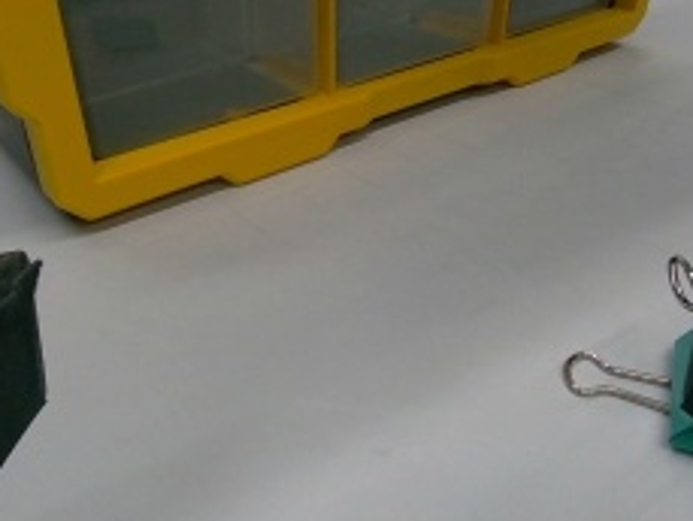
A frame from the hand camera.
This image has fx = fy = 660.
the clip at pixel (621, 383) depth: 19.6 cm
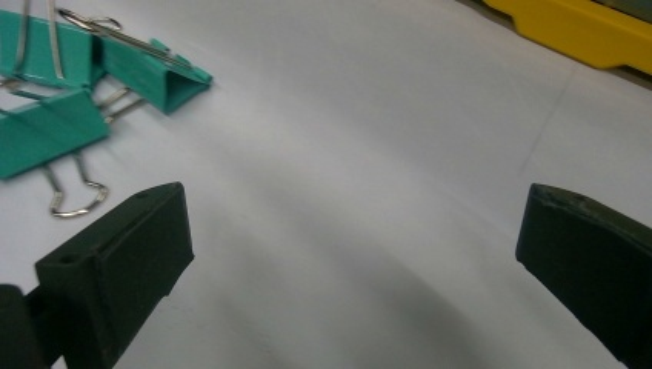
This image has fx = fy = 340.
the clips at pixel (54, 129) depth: 12.1 cm
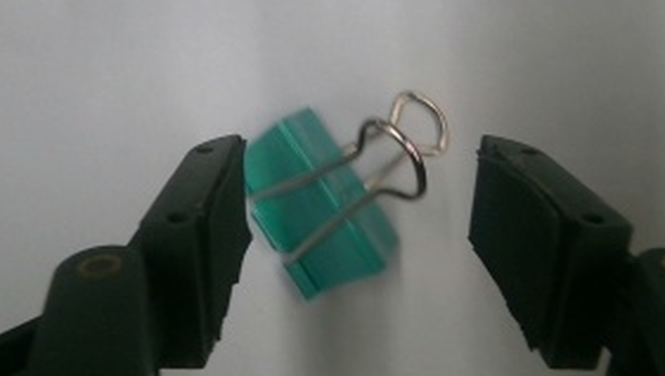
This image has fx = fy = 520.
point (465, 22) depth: 13.5 cm
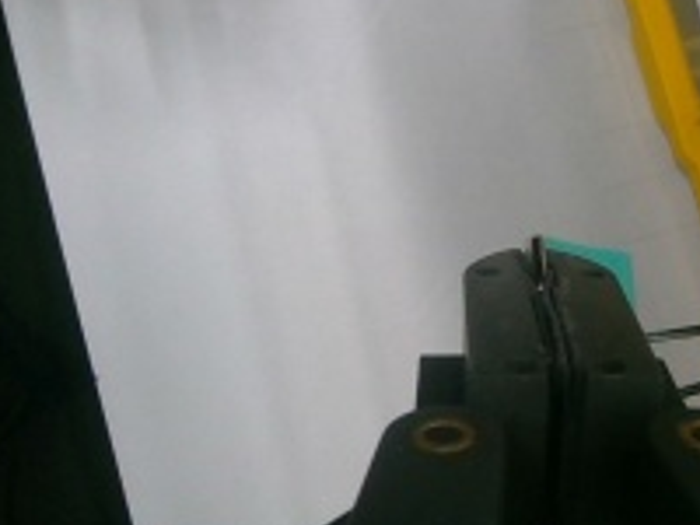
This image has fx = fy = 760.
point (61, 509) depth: 47.7 cm
